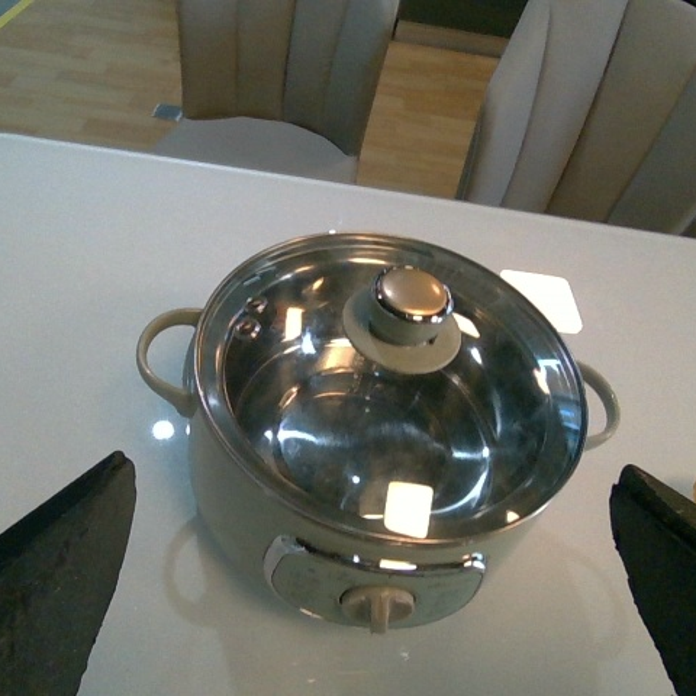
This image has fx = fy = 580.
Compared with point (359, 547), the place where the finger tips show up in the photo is higher.
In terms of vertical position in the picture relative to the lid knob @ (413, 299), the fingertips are further down.
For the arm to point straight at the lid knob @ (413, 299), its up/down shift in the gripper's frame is 5.7 centimetres down.
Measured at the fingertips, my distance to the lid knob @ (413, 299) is 21.4 centimetres.
